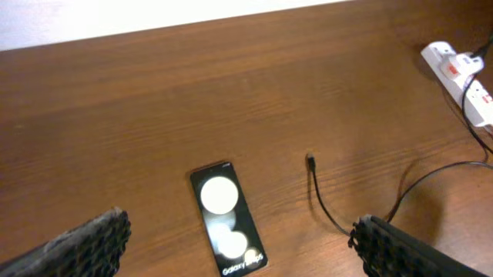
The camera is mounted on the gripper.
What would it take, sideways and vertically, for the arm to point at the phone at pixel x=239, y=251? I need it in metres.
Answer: Left 0.01 m, then down 0.23 m
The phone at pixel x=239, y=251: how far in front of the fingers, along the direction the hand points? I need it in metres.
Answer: Roughly 0.18 m
